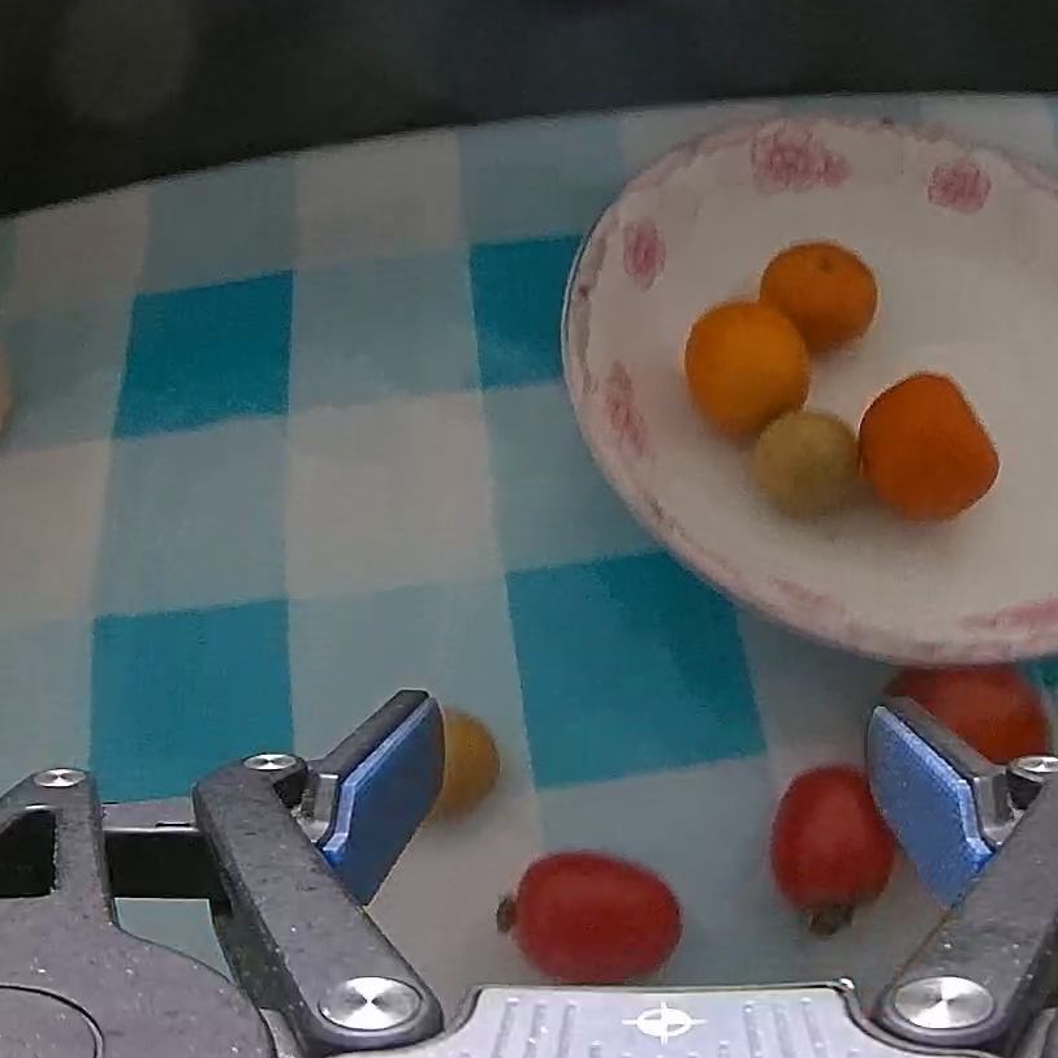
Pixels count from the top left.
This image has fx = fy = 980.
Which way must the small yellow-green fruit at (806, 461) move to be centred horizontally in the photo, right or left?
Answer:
left
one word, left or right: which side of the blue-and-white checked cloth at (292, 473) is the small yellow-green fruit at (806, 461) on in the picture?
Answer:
right
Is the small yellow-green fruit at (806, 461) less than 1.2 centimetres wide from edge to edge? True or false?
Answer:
False.
